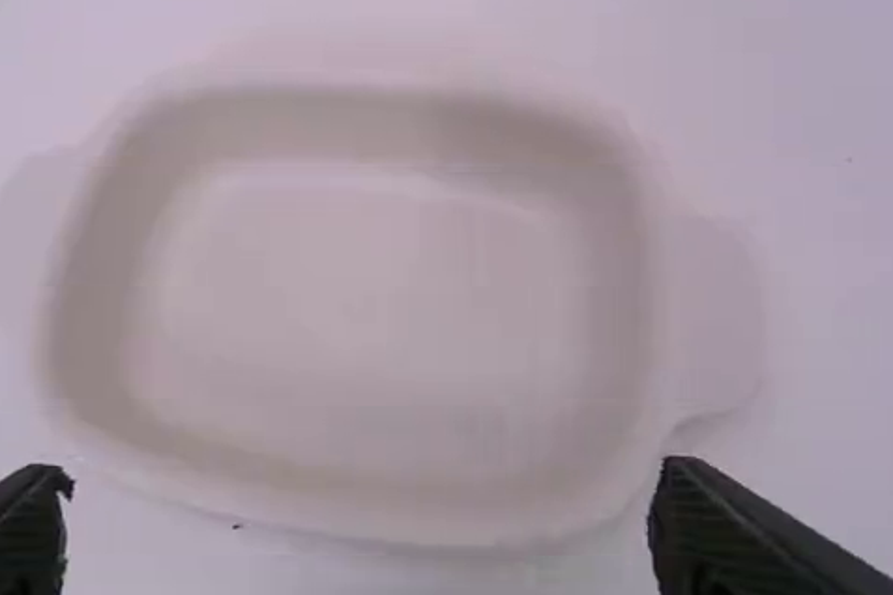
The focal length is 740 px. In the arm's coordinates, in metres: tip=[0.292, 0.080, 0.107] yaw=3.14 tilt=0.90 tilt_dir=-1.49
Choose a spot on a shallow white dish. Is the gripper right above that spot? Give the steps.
Shallow white dish: at (352, 315)
Where the gripper would land: (409, 541)
Offset right in the image ≈ -0.019 m
Offset up in the image ≈ 0.075 m
Image right, in the arm's axes = (cos(yaw), sin(yaw)) = (cos(3.14), sin(3.14)) = (-1.000, 0.002)
Image up, in the arm's axes = (-sin(yaw), cos(yaw)) = (-0.002, -1.000)
Move = offset right × image right + offset up × image up = -0.019 × (-1.000, 0.002) + 0.075 × (-0.002, -1.000) = (0.019, -0.075) m
New position = tip + move = (0.292, 0.080) + (0.019, -0.075) = (0.311, 0.005) m
Length of the move = √(0.019² + (-0.075)²) = 0.077 m
Lined up (within 0.02 m)? 0.077 ≥ 0.02, so no
